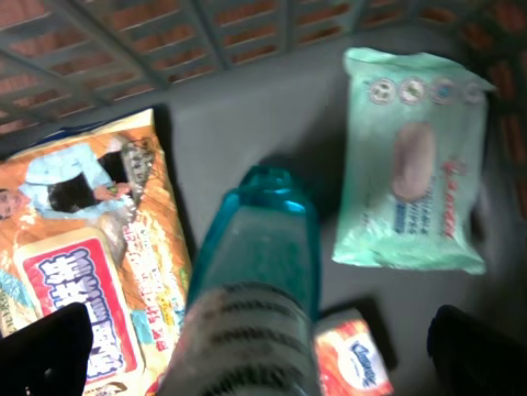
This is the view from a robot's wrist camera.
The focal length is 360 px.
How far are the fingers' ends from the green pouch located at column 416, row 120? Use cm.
Approx. 14.6 cm

